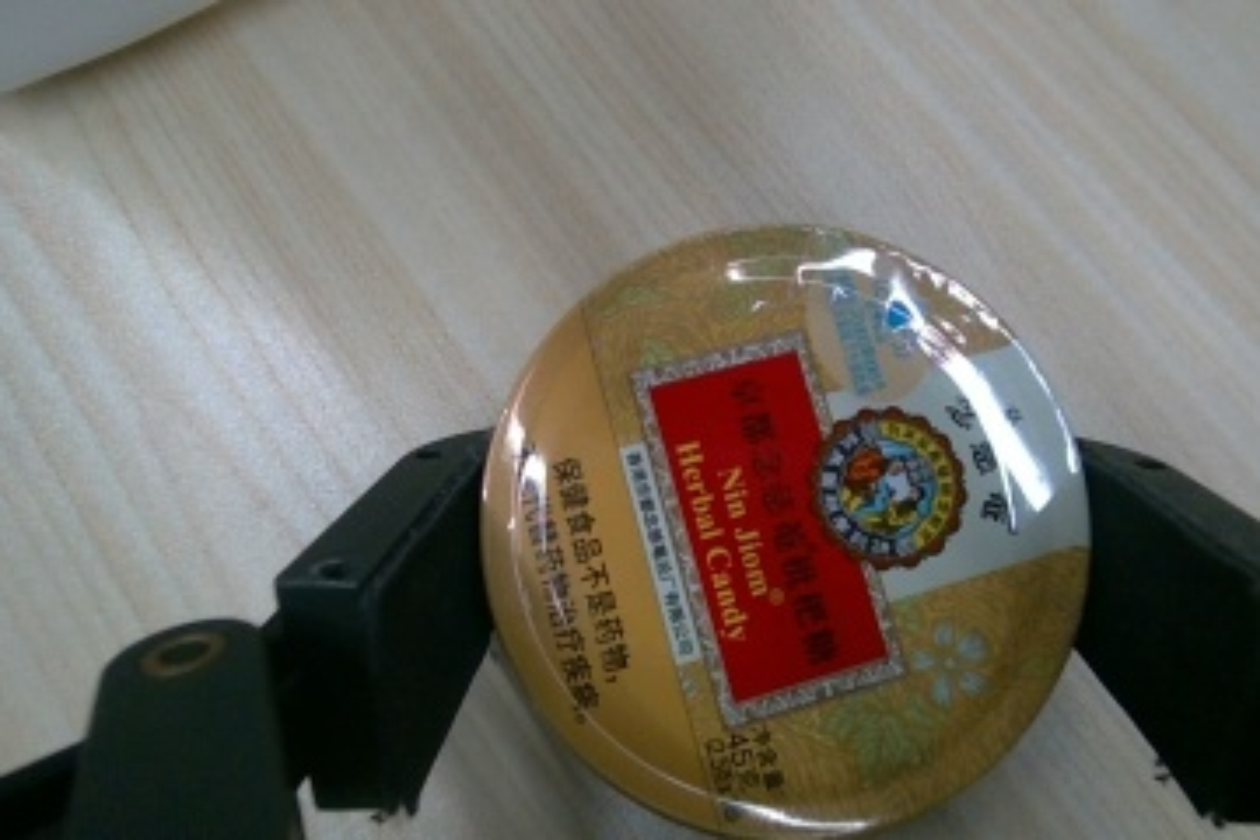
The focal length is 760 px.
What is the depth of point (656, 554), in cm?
8.4
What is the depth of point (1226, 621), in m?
0.066
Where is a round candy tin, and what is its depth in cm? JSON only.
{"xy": [785, 495], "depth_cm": 8.6}
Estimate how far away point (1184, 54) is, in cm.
13.0
